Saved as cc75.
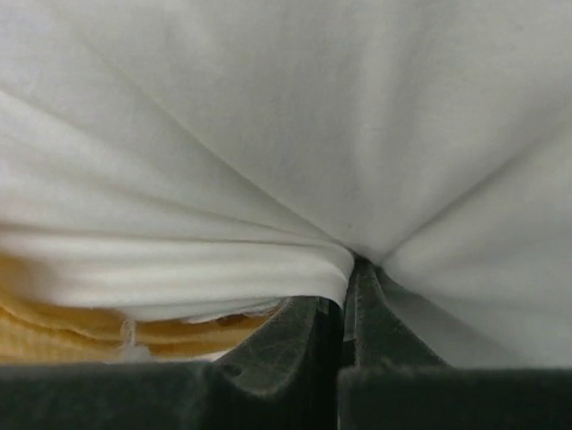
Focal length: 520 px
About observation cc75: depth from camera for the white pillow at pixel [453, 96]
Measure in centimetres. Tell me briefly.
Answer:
Roughly 12.5 cm.
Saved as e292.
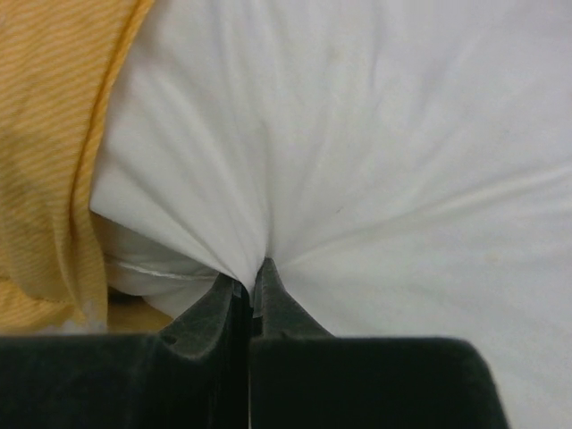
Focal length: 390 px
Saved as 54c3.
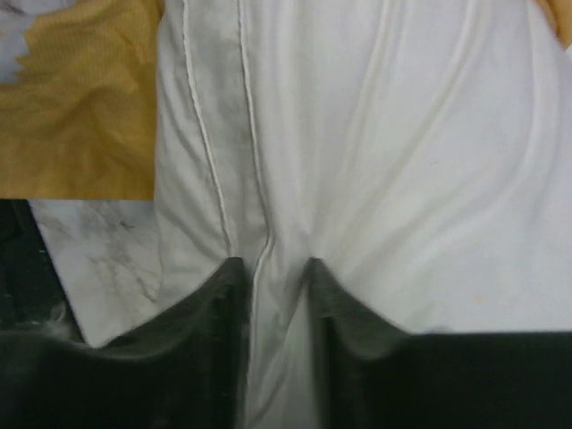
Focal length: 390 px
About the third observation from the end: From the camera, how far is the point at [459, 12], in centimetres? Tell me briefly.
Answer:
11.9 cm or so.
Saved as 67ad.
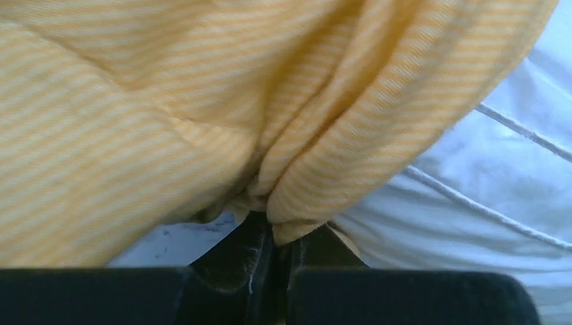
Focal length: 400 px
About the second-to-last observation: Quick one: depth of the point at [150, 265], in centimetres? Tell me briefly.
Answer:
38.7 cm.
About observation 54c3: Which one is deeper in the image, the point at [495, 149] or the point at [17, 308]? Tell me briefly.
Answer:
Looks like the point at [17, 308].
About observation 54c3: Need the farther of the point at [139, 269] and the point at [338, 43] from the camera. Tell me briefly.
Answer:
The farther one is the point at [139, 269].
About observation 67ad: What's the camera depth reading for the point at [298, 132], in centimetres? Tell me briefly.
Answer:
Around 9.7 cm.
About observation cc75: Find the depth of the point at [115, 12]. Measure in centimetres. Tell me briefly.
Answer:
Somewhere near 13.6 cm.
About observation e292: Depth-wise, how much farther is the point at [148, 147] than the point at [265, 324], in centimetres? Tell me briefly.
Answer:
Looks like 4.3 cm.
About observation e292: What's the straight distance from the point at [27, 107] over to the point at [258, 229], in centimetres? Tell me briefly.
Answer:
Estimated: 8.0 cm.
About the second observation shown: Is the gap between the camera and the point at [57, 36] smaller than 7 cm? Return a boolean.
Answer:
False
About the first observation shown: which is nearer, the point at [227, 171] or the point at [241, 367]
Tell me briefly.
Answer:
The point at [241, 367] sits closer.
